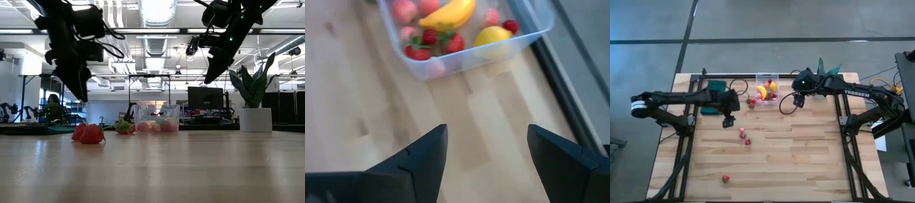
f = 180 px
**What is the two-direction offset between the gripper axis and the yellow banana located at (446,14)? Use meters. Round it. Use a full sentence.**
In the wrist camera view, aligning the jaws with the yellow banana located at (446,14) takes a move of 0.05 meters to the left and 0.08 meters up.

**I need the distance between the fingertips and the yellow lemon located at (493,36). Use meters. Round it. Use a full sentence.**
Distance from the claw tips to the yellow lemon located at (493,36) is estimated at 0.18 meters.

